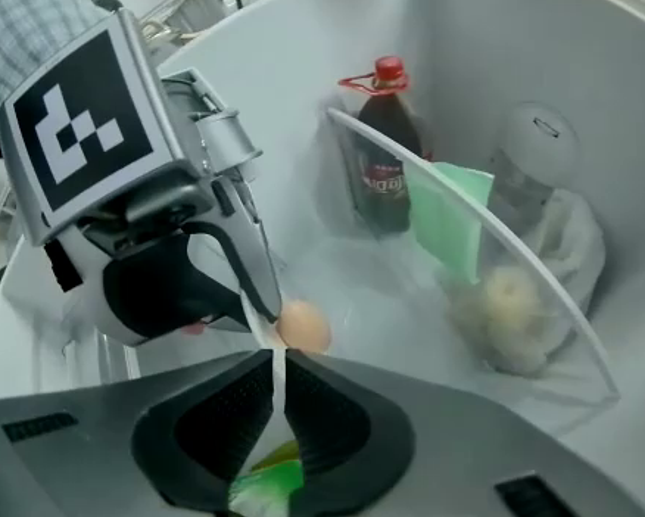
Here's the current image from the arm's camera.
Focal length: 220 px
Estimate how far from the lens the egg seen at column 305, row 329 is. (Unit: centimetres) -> 17.0 cm or so.
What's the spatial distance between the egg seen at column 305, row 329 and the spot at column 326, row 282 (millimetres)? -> roughly 301 mm
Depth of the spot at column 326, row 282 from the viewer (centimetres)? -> The spot at column 326, row 282 sits about 47.0 cm away.
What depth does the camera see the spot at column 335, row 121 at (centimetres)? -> The spot at column 335, row 121 sits about 27.3 cm away.
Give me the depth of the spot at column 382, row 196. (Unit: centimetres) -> Somewhere near 33.6 cm.
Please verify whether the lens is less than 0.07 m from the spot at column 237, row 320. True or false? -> False.
